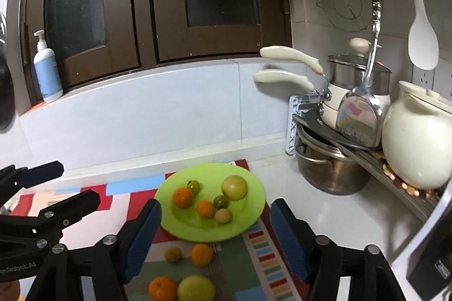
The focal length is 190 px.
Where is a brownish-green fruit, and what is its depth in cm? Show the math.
Position in the image: (234, 186)
Edges: (229, 176), (240, 199)
Span in the image = sqrt((240 - 229)**2 + (199 - 176)**2) = 25 px
Actual span ~ 4.8 cm
Distance from the camera = focal length * actual span / span in the image = 190 * 4.8 / 25 = 36.5 cm
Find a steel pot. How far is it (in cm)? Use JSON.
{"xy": [334, 174], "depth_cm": 33.2}
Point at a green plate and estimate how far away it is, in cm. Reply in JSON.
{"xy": [184, 223], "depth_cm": 32.9}
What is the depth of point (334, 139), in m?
0.304
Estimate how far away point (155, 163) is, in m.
0.451
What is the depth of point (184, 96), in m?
0.405
